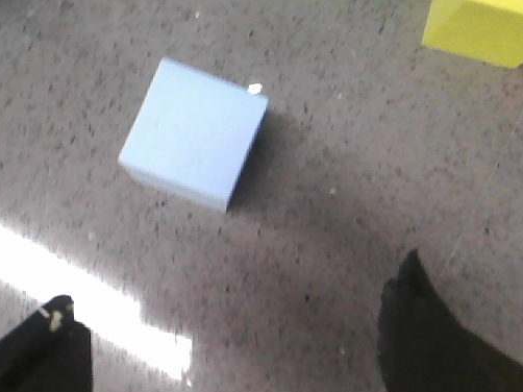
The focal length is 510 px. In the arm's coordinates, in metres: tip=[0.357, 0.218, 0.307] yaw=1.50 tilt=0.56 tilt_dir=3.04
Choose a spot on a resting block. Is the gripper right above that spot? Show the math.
Resting block: pixel (193, 133)
Going straight down, the gripper lands at: (228, 306)
Gap right in the picture ≈ -0.015 m
Gap up in the picture ≈ 0.085 m
Picture right, in the arm's axes = (cos(yaw), sin(yaw)) = (cos(1.50), sin(1.50)) = (0.071, 0.997)
Picture up, in the arm's axes = (-sin(yaw), cos(yaw)) = (-0.997, 0.071)
Move = gap right * picture right + gap up * picture up = -0.015 * (0.071, 0.997) + 0.085 * (-0.997, 0.071) = (-0.086, -0.009) m
New position = tip + move = (0.357, 0.218) + (-0.086, -0.009) = (0.271, 0.209) m
Distance to move = sqrt((-0.086)^2 + (-0.009)^2) = 0.086 m
Lined up (within 0.02 m)? 0.086 >= 0.02, so no
